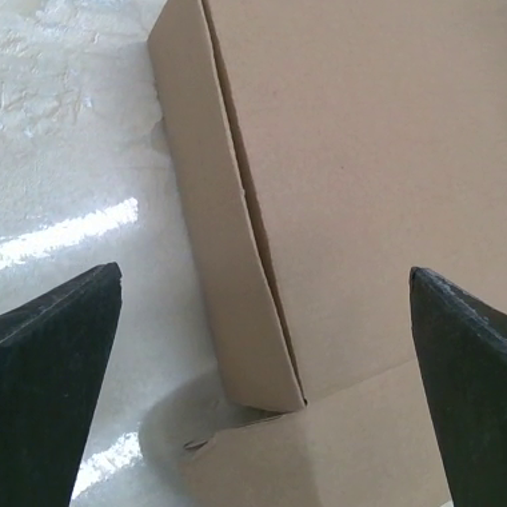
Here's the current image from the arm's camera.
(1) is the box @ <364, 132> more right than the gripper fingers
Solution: yes
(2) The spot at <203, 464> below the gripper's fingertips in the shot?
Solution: yes
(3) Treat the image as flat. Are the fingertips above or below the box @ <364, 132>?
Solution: below
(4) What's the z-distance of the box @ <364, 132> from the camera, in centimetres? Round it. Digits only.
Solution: 24
